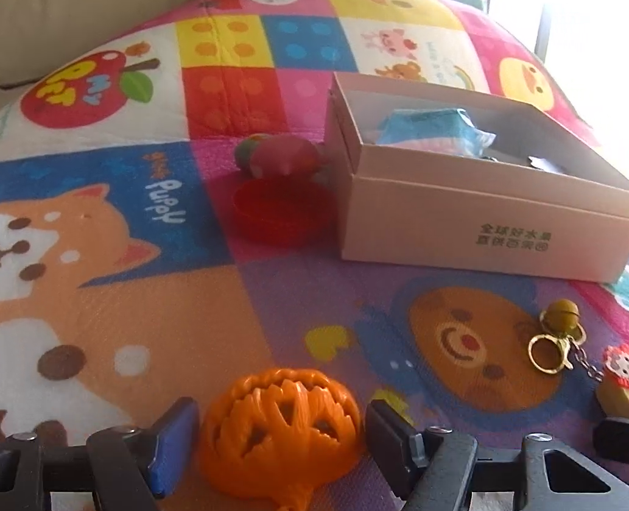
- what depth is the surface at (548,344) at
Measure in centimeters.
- That's 21.4 cm.
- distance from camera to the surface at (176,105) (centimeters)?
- Depth: 40.4 cm.
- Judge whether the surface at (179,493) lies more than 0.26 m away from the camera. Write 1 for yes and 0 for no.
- 0
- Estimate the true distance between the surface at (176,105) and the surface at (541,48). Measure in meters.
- Estimated: 2.777 m.
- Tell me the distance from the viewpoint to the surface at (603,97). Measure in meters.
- Around 2.119 m.
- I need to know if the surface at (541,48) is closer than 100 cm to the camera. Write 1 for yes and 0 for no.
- 0
